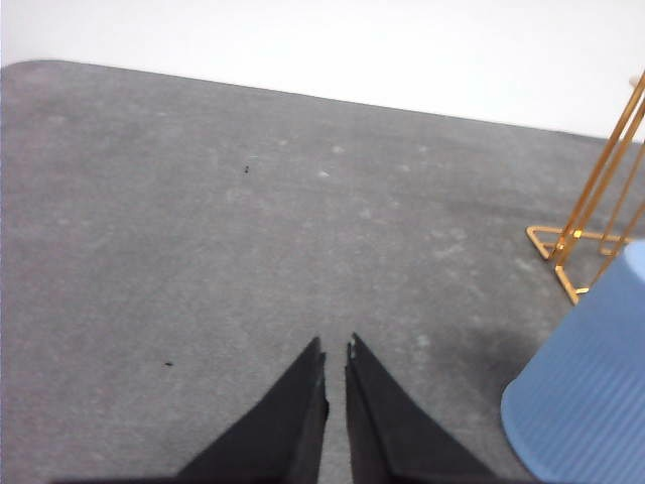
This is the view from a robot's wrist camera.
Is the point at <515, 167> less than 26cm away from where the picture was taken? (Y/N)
N
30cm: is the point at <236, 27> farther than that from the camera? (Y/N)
Y
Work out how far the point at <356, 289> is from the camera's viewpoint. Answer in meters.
0.327m
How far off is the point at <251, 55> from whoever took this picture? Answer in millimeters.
677mm
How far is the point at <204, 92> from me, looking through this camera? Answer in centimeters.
64.2cm
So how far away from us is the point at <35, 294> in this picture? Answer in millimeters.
275mm
